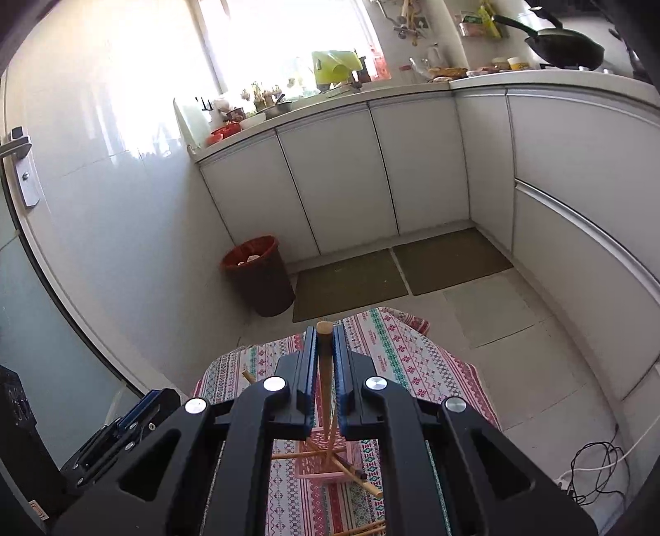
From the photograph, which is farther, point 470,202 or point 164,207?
point 470,202

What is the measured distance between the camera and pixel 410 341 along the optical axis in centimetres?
49.5

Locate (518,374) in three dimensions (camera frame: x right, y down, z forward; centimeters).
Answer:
(56.7, 29.9, 54.2)

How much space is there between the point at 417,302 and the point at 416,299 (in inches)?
0.86

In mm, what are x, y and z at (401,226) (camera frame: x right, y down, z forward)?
(368, -223, 1194)

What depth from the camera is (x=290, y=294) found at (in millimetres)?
1153

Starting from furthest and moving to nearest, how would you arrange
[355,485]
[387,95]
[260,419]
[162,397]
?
[387,95] → [355,485] → [162,397] → [260,419]

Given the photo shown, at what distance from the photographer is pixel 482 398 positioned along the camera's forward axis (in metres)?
0.345

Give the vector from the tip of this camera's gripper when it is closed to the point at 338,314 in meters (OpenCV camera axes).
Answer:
(0.048, 0.134, 0.888)

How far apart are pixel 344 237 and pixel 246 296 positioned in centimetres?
53.9

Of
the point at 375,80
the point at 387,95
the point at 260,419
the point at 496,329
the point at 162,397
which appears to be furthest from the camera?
the point at 375,80

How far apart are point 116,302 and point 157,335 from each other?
17.0cm

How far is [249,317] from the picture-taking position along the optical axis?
3.857ft

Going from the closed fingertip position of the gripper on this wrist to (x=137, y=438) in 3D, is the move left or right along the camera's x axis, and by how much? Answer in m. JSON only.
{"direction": "left", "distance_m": 0.114}

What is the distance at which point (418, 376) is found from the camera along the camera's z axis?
424 millimetres

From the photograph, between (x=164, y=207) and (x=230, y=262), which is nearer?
(x=164, y=207)

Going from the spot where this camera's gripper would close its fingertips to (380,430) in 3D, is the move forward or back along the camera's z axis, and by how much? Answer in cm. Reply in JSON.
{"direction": "back", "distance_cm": 6.7}

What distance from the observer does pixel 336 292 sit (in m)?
1.137

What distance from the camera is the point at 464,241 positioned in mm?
1125

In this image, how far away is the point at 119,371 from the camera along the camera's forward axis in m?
0.348

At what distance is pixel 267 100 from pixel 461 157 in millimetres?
1193

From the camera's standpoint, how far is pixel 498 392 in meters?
0.532

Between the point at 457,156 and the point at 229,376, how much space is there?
1.225m

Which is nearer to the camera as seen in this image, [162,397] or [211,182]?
[162,397]

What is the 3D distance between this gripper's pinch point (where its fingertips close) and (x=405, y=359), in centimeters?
39.6

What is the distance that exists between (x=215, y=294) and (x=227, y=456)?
3.362ft

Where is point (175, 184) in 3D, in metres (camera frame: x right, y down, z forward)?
(-0.586, -0.346, 0.827)
